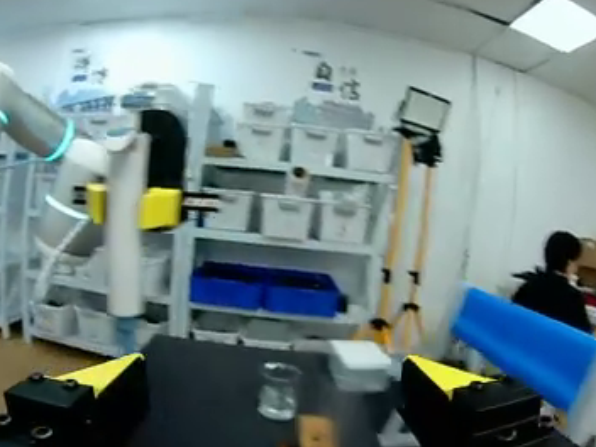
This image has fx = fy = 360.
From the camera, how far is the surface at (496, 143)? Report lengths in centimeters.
259.9
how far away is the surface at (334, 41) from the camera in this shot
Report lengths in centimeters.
249.9
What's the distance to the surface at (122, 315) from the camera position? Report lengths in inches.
8.3
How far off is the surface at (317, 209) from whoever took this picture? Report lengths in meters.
2.059
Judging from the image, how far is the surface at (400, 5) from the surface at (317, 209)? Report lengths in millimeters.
1586
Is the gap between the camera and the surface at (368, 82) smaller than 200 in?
Yes
